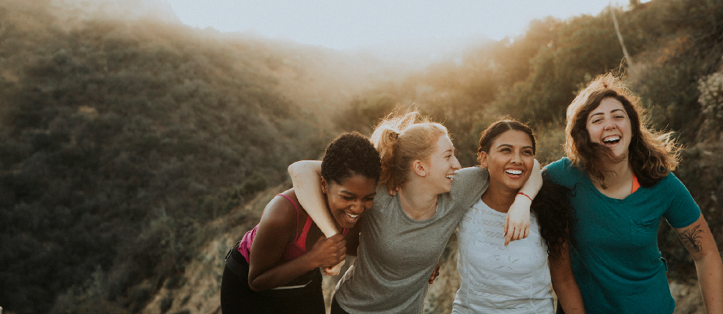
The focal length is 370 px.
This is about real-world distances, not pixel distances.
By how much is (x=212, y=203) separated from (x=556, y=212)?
12.2 m

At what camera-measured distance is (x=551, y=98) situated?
27.8 feet

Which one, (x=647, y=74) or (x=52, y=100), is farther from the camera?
(x=52, y=100)

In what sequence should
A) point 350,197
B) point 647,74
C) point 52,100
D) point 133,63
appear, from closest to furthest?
point 350,197 → point 647,74 → point 52,100 → point 133,63

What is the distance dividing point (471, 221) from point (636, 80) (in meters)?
7.00

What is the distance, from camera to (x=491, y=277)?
6.81ft

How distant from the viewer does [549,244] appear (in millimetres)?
2135

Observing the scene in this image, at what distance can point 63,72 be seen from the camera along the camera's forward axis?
19672 millimetres

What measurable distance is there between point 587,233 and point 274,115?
65.0 feet

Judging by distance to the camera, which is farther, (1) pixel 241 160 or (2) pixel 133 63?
(2) pixel 133 63

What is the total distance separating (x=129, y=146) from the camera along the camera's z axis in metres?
16.3

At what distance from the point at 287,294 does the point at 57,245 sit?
1505 centimetres

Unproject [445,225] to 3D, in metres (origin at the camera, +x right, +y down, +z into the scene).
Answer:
(0.50, 0.41, 2.22)

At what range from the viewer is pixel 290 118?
2075 cm

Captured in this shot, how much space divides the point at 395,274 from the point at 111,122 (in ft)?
62.2

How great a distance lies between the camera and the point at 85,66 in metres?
20.2

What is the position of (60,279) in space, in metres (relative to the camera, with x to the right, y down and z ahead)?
(-10.00, 4.06, 12.32)

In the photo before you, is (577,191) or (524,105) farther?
(524,105)

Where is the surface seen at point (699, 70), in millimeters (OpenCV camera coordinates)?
(5703, -1459, 6254)

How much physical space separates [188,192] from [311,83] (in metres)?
13.1

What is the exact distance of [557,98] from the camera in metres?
8.48

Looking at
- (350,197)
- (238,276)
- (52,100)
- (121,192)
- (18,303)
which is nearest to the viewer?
(350,197)

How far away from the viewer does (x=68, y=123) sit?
16703mm
